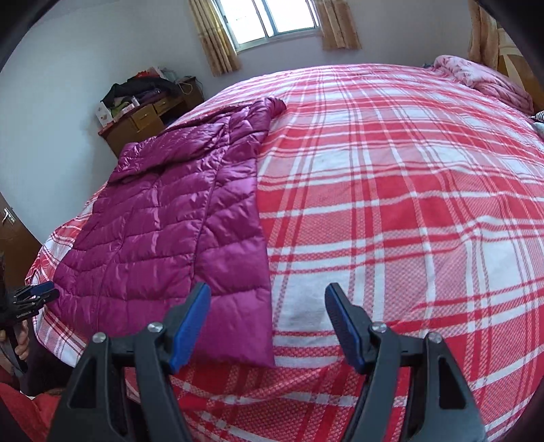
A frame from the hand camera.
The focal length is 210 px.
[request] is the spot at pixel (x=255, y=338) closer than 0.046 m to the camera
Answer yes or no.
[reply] No.
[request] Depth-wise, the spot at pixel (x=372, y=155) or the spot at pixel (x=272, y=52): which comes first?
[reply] The spot at pixel (x=372, y=155).
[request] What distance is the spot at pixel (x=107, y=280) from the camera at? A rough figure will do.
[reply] ~0.17 m.
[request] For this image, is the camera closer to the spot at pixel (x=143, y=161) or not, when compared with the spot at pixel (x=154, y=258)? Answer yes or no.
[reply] No.
